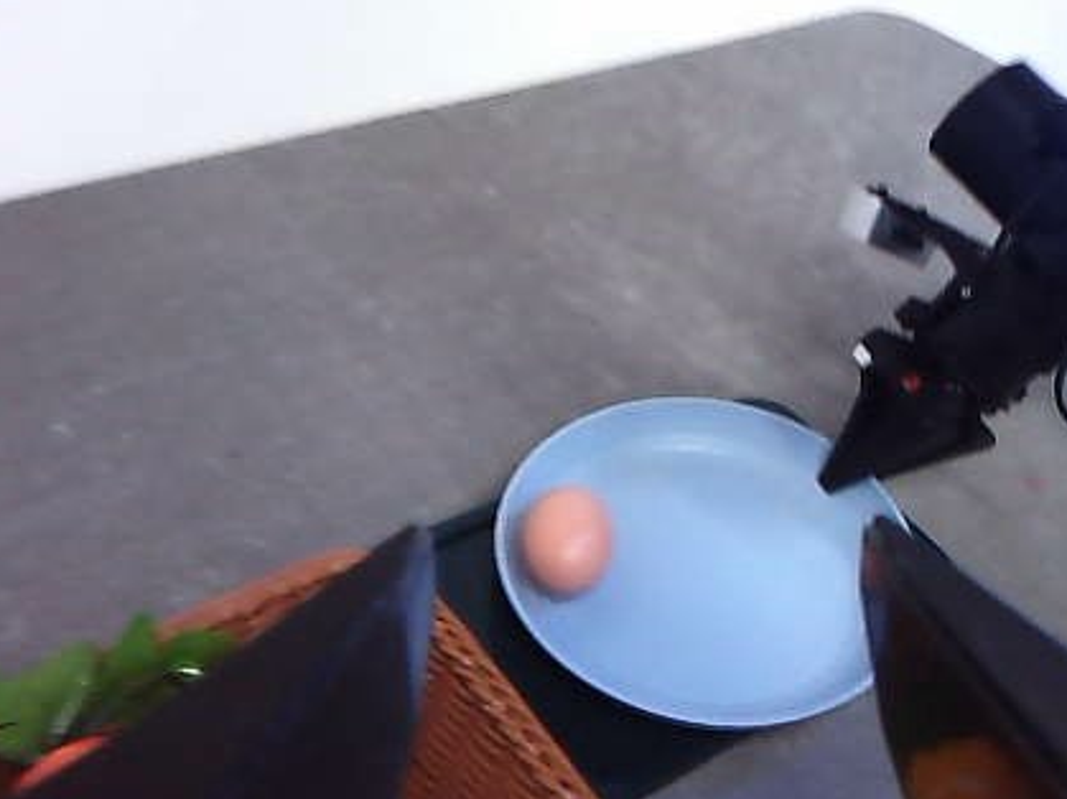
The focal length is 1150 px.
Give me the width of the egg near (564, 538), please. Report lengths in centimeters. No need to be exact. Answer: About 4 centimeters across.
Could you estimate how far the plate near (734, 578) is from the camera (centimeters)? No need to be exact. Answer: 56 centimeters from the camera.
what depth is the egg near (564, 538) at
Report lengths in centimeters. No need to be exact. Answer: 53 centimeters or so.
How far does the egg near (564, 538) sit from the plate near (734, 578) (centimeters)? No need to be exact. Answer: Around 9 centimeters.
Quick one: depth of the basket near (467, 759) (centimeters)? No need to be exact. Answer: I'd say 43 centimeters.
